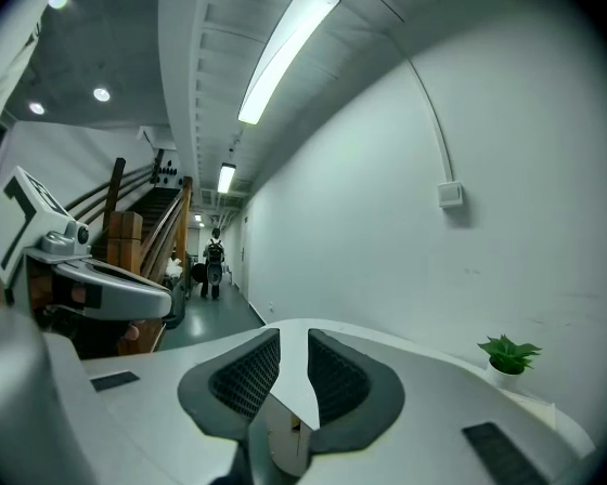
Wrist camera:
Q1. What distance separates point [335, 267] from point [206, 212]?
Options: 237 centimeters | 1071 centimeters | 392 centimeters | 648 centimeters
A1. 392 centimeters

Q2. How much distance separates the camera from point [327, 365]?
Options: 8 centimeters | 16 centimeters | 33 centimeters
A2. 8 centimeters

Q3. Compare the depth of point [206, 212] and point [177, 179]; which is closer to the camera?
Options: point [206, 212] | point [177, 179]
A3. point [206, 212]

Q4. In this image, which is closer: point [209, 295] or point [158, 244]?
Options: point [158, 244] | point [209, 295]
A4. point [158, 244]

